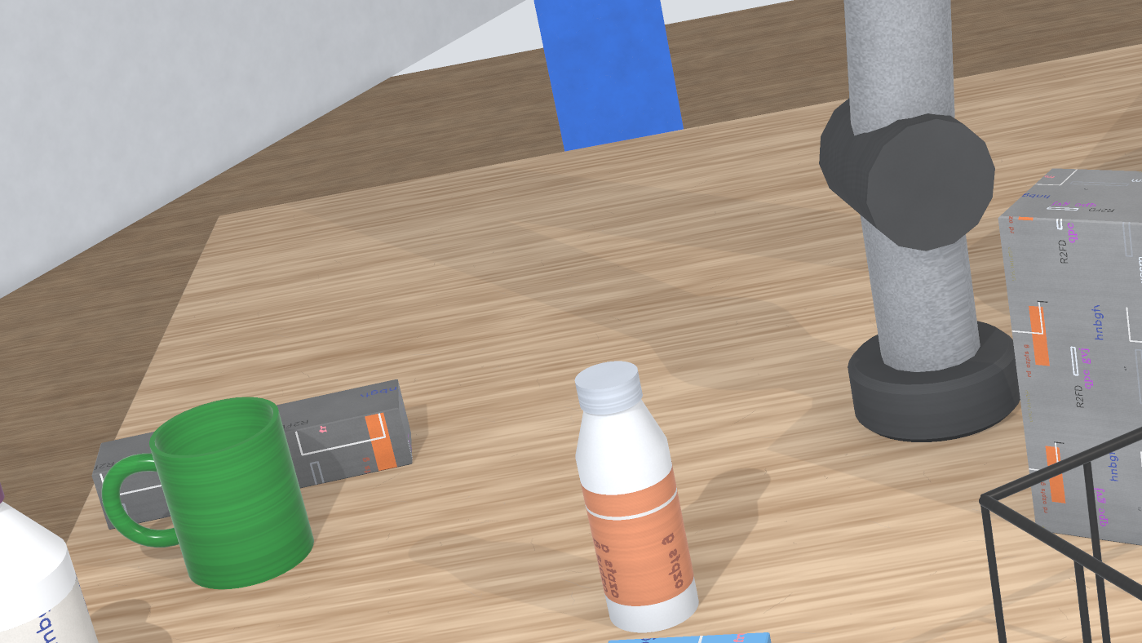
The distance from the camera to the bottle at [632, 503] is 96.8 centimetres.
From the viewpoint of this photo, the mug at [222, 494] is 109.7 centimetres away.
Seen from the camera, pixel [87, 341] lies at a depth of 404.2 centimetres.
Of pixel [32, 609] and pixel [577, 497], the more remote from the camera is pixel [577, 497].
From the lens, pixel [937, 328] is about 110.9 centimetres away.
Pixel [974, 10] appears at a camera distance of 497.0 centimetres.
